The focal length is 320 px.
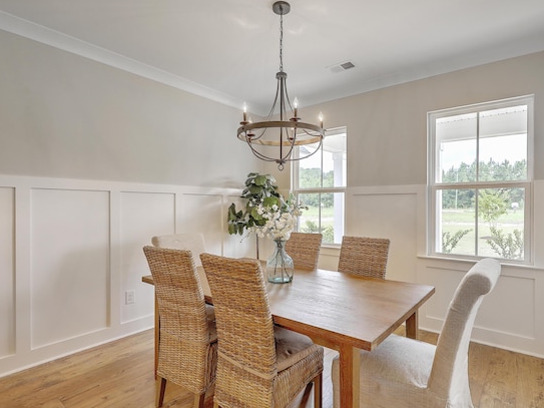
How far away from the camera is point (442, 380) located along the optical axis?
1.32 m

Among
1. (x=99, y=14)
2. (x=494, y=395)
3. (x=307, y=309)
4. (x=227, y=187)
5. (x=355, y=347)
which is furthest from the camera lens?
(x=227, y=187)

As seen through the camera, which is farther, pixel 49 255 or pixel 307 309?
pixel 49 255

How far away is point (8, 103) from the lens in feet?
8.19

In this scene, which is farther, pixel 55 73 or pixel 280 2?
pixel 55 73

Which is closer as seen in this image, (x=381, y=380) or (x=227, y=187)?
(x=381, y=380)

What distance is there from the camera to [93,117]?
9.59ft

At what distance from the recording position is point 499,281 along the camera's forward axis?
104 inches

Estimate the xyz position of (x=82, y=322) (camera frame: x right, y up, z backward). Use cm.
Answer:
(-163, -103, -285)

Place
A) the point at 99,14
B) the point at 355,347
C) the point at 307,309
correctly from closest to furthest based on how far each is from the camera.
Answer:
1. the point at 355,347
2. the point at 307,309
3. the point at 99,14

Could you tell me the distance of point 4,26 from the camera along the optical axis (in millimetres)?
2461

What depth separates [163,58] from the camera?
10.00 feet

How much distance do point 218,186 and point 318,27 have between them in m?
2.14

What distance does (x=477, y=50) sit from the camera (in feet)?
8.94

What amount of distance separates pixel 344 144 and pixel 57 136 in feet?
9.36

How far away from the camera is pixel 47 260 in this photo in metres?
2.67

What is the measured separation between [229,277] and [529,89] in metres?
2.88

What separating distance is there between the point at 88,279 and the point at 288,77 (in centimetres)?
274

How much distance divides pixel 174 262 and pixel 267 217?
65 cm

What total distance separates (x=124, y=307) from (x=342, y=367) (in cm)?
249

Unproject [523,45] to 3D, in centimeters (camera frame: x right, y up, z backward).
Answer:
(210, 132, -254)

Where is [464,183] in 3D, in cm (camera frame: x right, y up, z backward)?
(182, 19, -290)

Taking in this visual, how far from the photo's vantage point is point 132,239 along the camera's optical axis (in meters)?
3.16
